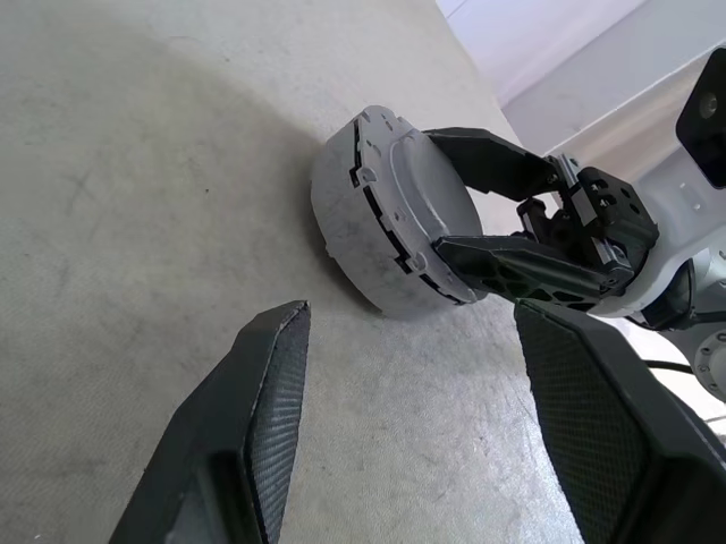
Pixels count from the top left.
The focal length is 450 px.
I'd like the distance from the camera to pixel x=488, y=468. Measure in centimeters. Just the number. 18.1
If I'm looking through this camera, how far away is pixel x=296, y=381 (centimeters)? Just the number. 11.1
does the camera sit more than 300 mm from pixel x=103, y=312 No.
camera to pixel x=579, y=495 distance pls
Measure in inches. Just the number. 3.0
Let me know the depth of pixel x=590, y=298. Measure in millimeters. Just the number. 183
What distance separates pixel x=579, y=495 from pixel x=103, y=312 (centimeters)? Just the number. 10.6
